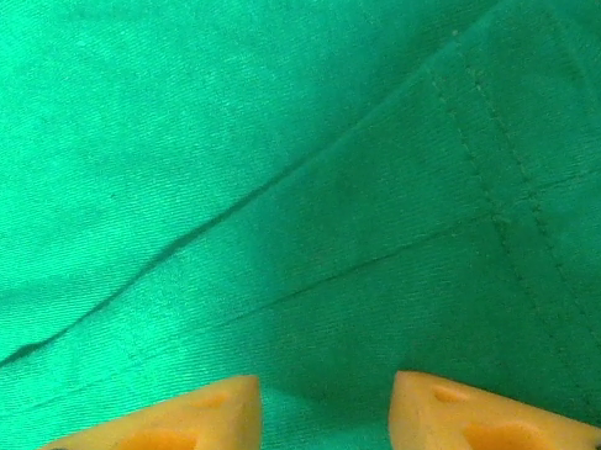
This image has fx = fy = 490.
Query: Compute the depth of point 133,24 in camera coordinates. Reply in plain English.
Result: 114 mm.
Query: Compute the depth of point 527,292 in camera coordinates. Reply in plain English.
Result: 79 mm.
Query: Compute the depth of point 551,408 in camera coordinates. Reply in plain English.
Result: 79 mm.
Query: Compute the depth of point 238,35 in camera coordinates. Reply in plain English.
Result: 101 mm.
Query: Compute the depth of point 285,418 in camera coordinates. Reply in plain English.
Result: 102 mm.
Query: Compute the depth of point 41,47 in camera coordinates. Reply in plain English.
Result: 130 mm.
